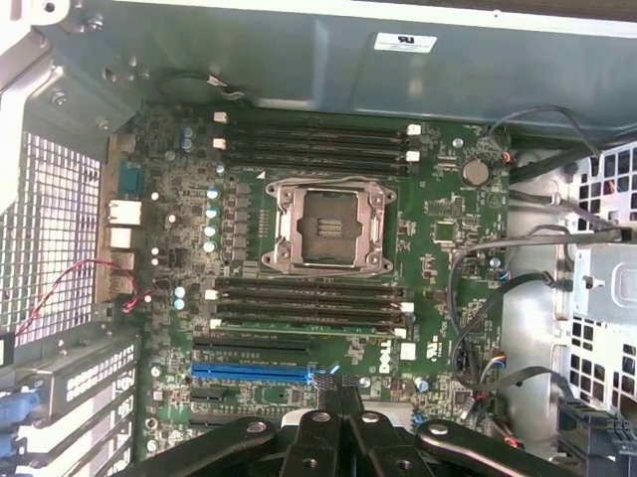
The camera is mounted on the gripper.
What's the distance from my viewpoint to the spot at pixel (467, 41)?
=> Approximately 20 cm.
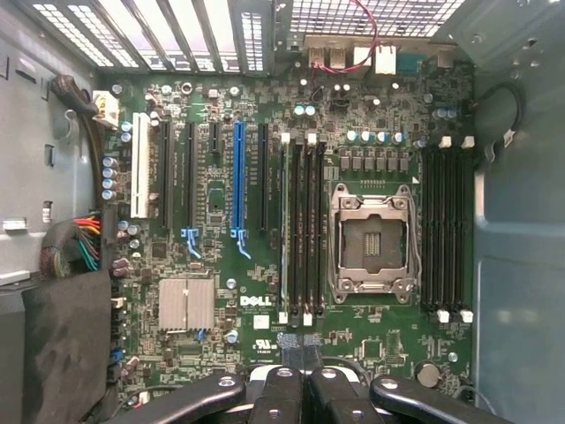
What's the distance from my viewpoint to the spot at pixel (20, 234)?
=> Approximately 21 cm.
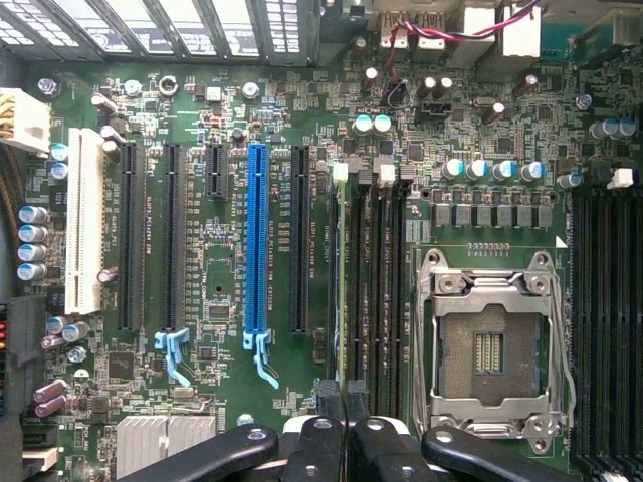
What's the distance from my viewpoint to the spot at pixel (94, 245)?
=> Approximately 19 cm.
